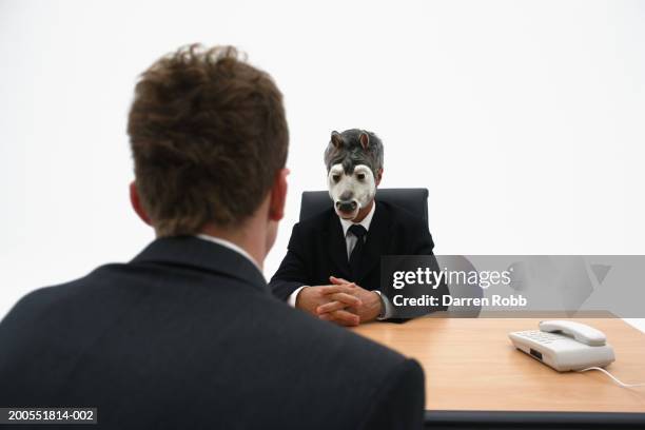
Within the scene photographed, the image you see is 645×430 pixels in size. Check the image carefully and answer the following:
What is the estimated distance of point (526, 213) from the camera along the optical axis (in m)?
3.51

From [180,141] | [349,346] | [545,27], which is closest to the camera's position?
[349,346]

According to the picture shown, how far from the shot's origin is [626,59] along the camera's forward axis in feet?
11.2

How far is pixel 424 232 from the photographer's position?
2014 millimetres

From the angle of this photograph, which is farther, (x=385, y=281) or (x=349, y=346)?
(x=385, y=281)

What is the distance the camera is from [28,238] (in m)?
3.84

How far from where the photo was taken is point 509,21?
3.44 metres

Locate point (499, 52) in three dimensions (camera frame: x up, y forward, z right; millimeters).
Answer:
(1138, 3469, 1233)

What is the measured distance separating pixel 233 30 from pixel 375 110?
1.19 metres

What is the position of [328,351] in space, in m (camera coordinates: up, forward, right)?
(-0.14, 0.52, 0.01)

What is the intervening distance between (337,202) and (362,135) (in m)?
0.26

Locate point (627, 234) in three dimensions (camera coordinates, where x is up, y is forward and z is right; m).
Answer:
(-0.14, 3.45, 2.12)

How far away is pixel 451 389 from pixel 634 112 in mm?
3148

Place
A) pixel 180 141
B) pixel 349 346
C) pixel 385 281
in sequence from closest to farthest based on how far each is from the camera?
pixel 349 346 < pixel 180 141 < pixel 385 281

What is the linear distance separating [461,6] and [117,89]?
258cm

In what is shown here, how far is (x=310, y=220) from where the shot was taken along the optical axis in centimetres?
205

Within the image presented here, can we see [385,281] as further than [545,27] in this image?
No

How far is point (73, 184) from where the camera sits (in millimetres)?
3783

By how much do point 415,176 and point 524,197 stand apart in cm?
77

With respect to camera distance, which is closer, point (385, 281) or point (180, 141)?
point (180, 141)

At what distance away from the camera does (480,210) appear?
3.55 meters

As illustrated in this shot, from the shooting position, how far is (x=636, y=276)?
2486 millimetres

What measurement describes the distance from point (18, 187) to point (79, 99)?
0.84 m
